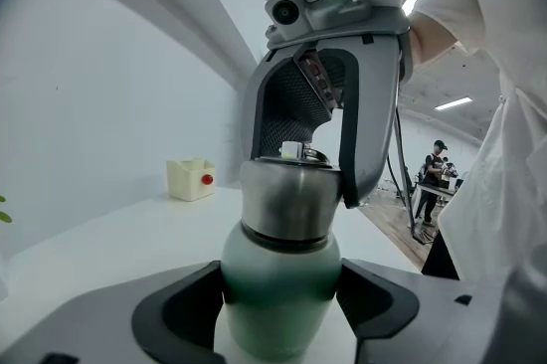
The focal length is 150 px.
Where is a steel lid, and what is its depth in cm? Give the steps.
Pixel: (290, 200)
Opposite edges: (290, 160), (290, 241)
Apparent size = 241 - 160 = 81 px
Actual size ≈ 4.0 cm
Distance from the camera = focal length * actual size / apparent size = 150 * 4.0 / 81 = 7.4 cm
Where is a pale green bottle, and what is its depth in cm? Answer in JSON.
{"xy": [278, 303], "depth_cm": 7.1}
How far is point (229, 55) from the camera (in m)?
0.744
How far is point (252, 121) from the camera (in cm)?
10.0
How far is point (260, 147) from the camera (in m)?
0.102
